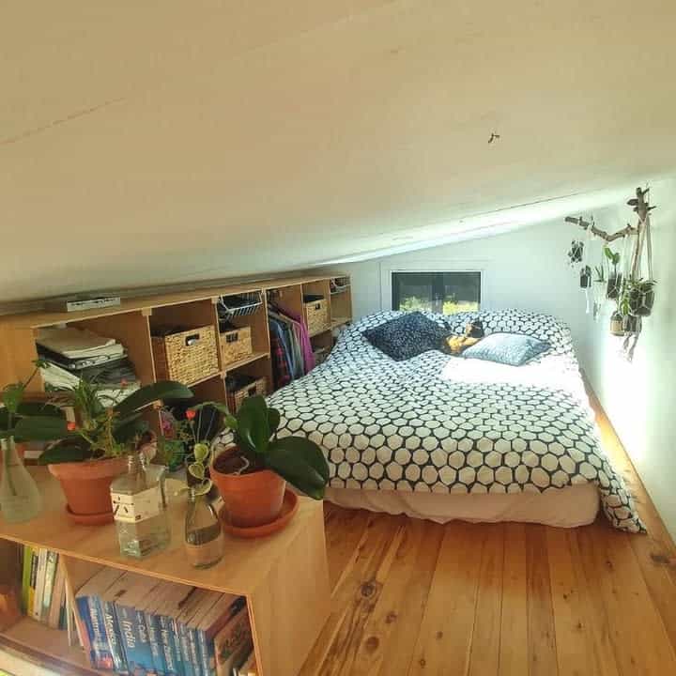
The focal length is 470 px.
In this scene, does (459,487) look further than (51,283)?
Yes

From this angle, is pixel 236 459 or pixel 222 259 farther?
pixel 222 259

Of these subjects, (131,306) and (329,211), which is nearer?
(329,211)

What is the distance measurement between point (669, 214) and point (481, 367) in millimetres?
1473

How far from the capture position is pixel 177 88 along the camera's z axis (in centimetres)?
47

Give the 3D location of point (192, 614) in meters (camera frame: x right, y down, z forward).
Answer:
(-0.37, 0.70, 1.18)

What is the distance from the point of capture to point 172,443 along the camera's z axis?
1189mm

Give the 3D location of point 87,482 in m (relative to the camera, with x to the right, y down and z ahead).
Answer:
(-0.65, 0.38, 1.22)

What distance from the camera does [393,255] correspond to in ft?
15.4

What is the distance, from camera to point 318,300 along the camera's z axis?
13.4ft

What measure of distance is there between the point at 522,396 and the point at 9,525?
2.37 meters

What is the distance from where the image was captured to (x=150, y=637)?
3.95 feet

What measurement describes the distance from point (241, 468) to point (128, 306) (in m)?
1.23

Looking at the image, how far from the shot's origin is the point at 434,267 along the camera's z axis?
462 cm

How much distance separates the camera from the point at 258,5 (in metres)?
0.37

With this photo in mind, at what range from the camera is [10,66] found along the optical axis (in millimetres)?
369

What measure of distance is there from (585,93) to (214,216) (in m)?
0.73

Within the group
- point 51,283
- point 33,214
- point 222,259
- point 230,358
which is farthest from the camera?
point 230,358

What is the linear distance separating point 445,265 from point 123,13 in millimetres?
4444

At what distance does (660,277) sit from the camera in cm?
241

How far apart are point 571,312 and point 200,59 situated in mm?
4553

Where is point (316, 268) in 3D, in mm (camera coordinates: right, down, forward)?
(-208, -679, 4574)

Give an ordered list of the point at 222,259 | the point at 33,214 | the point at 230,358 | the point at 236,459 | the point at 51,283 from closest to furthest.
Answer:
the point at 33,214
the point at 236,459
the point at 51,283
the point at 222,259
the point at 230,358
